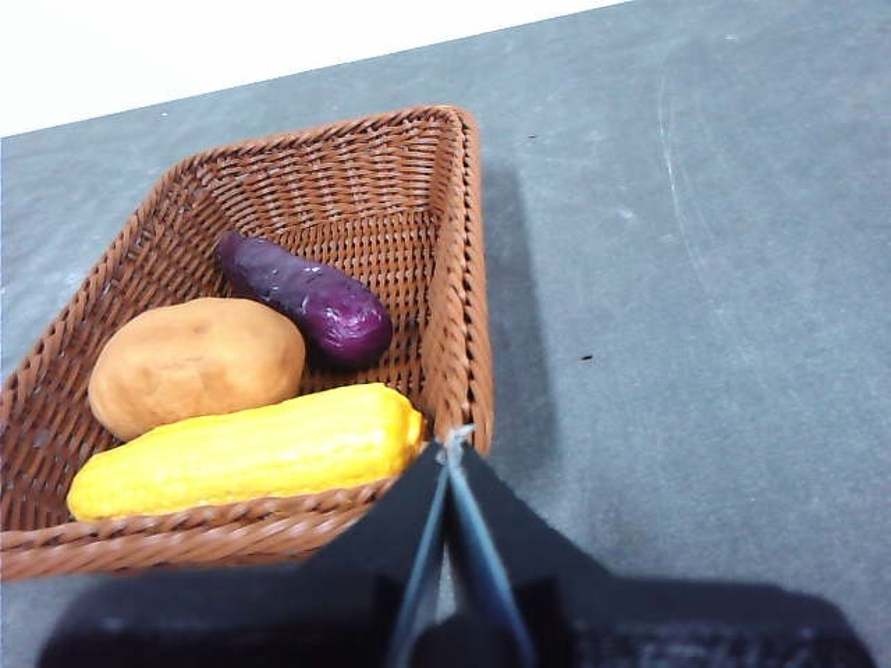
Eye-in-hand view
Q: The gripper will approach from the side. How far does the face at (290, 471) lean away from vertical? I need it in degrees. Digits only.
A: 52
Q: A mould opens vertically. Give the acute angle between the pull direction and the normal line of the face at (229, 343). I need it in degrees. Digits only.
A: 26
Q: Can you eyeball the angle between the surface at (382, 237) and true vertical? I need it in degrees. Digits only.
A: 87
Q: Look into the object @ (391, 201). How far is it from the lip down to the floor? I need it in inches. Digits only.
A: 2
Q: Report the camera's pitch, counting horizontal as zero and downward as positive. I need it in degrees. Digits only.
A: 41
